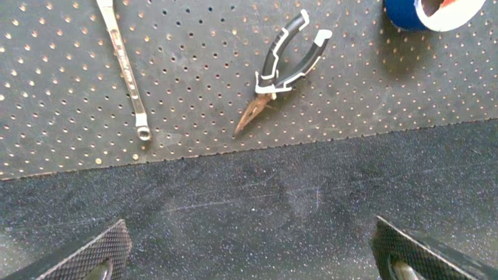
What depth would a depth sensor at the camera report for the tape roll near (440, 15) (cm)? Estimated at 29.8cm.
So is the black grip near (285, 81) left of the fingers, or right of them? I'm going with right.
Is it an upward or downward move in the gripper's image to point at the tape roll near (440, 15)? In the picture, up.
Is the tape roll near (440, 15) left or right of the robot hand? right
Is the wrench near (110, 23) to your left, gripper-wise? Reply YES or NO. YES
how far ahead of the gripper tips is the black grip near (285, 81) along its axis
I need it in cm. The black grip near (285, 81): 23.0cm.
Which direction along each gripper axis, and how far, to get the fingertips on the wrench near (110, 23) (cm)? Go 15.7cm to the left, 6.7cm up and 21.5cm forward.
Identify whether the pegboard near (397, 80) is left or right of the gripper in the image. Hmm, right.
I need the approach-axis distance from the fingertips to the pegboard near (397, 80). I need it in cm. 30.8cm or so.
